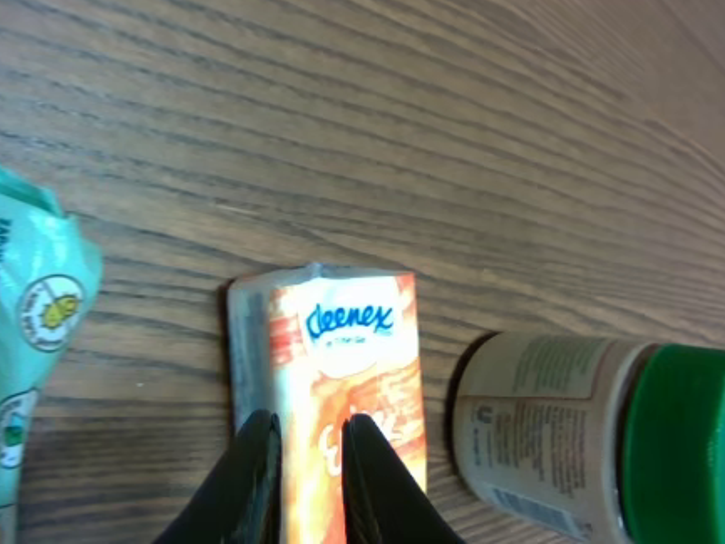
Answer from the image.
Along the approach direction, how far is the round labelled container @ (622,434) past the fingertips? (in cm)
That'd be 4.3 centimeters.

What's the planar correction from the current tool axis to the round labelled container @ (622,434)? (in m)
Move 0.085 meters right and 0.041 meters down.

